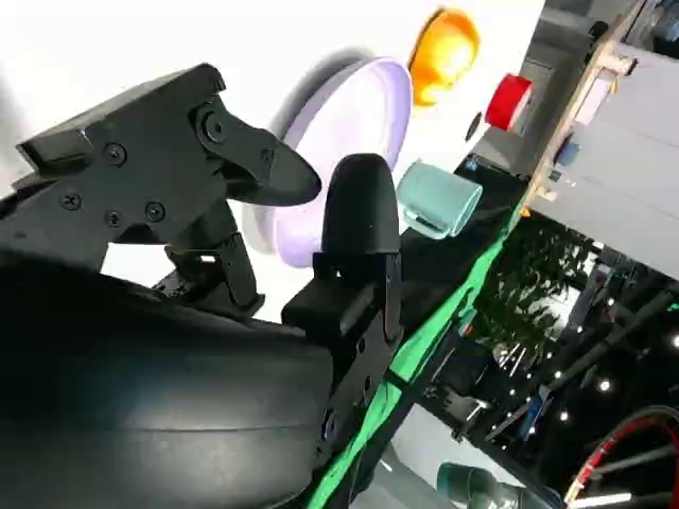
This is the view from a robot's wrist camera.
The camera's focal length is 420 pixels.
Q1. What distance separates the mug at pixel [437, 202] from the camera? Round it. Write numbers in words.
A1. Two feet

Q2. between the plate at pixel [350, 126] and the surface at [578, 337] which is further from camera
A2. The surface at [578, 337]

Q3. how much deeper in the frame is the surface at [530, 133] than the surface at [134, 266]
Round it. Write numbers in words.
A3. Six feet

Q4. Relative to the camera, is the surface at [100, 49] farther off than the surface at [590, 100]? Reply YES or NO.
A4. NO

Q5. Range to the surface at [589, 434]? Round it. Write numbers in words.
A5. Thirteen feet

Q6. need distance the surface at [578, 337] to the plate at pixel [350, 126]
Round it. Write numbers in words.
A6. Fifteen feet

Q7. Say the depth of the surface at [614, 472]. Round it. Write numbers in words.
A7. Thirteen feet

